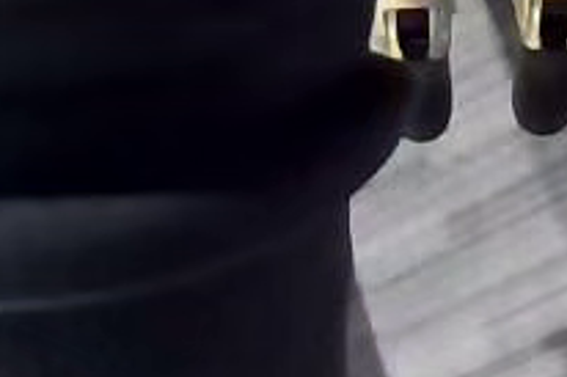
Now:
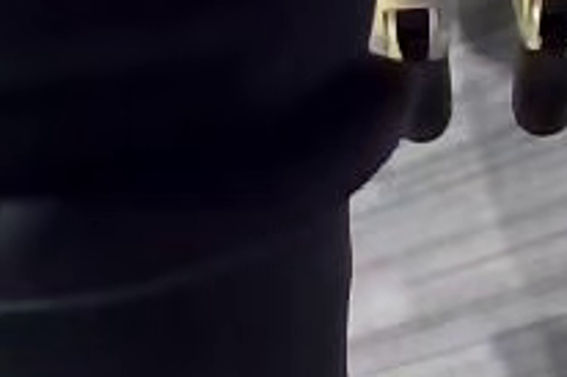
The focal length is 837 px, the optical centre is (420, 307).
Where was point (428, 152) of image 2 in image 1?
[491, 189]
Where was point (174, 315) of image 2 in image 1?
on the gripper
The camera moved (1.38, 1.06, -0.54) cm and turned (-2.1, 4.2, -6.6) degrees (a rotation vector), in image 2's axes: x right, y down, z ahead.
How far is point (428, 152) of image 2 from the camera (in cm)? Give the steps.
Same point in image 1: (491, 189)
Lens distortion: small
With the camera's turn undone = (491, 189) rotated by (2.1, -4.2, 6.6) degrees = (445, 164)
Disparity in x = 445 - 428 = 17 px
Pixels from centre = 445 - 420 = 25 px
Depth = (focal length * move right - pixels from centre * move ahead) / disparity = (837 * 1.38 - 25 * (-0.54)) / 17 = (1155.06 - (-13.5)) / 17 = 1168.56 / 17 = 68.7 cm
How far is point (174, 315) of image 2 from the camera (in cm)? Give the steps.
Same point in image 1: it moves with the camera, so can't triangulate
Depth by eye: about 8.9 cm
